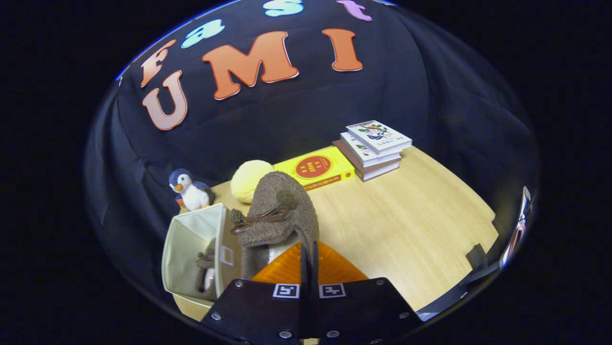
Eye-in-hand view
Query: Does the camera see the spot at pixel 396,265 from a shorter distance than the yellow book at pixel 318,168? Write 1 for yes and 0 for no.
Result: 1
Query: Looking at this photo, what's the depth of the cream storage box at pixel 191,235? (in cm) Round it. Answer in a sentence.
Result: The distance between the lens and the cream storage box at pixel 191,235 is 33 centimeters.
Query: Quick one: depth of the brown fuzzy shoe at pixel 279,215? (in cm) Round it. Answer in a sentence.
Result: From the viewpoint of this photo, the brown fuzzy shoe at pixel 279,215 is 15 centimeters away.
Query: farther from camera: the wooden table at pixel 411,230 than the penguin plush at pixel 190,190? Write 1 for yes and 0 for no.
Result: 0
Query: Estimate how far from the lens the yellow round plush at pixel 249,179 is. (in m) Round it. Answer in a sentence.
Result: The yellow round plush at pixel 249,179 appears at a camera distance of 0.45 meters.
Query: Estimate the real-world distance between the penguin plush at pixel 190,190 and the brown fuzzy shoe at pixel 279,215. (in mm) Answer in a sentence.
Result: The Euclidean distance from the penguin plush at pixel 190,190 to the brown fuzzy shoe at pixel 279,215 measures 525 millimeters.
